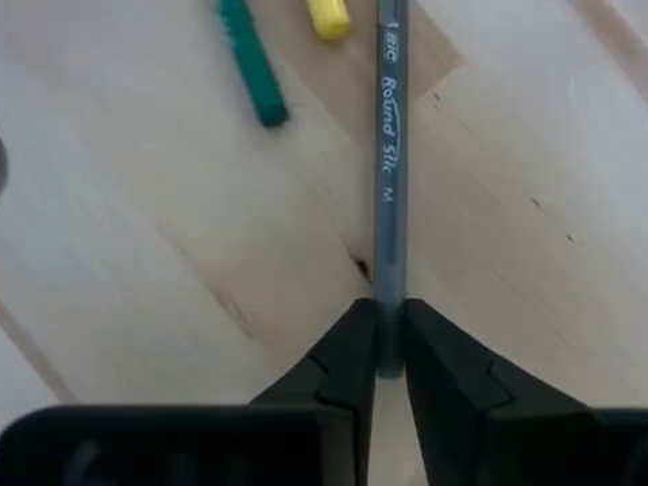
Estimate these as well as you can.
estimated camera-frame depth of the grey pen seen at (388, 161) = 0.081 m
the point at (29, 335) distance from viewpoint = 0.082 m
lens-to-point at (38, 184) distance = 0.080 m
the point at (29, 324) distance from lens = 0.082 m
